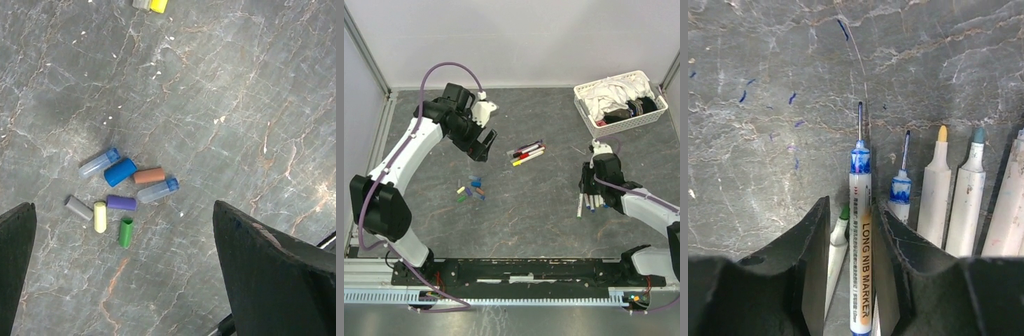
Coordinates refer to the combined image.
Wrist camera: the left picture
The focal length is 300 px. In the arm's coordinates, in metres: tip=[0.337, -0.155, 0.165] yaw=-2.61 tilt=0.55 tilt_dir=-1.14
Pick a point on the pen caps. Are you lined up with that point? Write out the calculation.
Pen caps: at (122, 203)
Spot straight below the gripper: (114, 136)
Error right in the image ≈ 0.007 m
Error up in the image ≈ -0.069 m
Image right, in the arm's axes = (cos(yaw), sin(yaw)) = (cos(-2.61), sin(-2.61)) = (-0.862, -0.507)
Image up, in the arm's axes = (-sin(yaw), cos(yaw)) = (0.507, -0.862)
Move = error right · image right + error up · image up = 0.007 · (-0.862, -0.507) + (-0.069) · (0.507, -0.862) = (-0.041, 0.056) m
Goal = tip + move = (0.337, -0.155) + (-0.041, 0.056) = (0.296, -0.099) m
Distance to move = √((-0.041)² + 0.056²) = 0.069 m
Lined up (within 0.02 m)? 0.069 ≥ 0.02, so no
